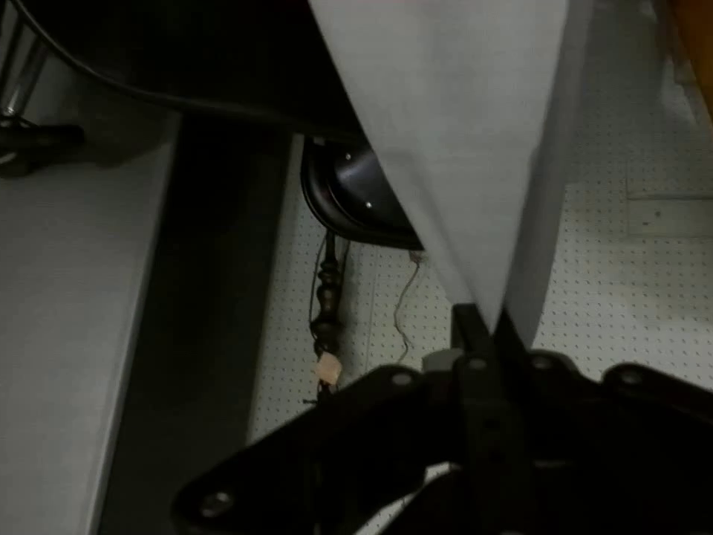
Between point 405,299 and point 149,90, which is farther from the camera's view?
point 405,299

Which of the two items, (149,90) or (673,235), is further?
(673,235)

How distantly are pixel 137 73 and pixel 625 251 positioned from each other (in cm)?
108.3

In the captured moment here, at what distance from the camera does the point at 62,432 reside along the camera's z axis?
883 mm

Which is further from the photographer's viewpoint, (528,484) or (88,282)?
(88,282)

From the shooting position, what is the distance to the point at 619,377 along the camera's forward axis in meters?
0.117

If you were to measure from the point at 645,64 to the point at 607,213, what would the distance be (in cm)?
39.3

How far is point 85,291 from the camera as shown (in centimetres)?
95.1

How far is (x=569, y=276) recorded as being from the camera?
1209mm

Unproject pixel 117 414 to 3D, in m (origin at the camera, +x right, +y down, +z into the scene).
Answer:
(-0.373, 0.231, 0.874)

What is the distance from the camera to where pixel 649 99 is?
126.2cm

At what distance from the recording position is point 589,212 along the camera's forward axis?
1235mm

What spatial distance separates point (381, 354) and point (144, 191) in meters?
0.674

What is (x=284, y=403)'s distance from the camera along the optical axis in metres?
1.372

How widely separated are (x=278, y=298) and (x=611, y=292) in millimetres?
822

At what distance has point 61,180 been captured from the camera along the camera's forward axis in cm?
102.6

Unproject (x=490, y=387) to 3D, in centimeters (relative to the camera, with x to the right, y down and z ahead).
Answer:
(2.9, 2.6, 11.6)
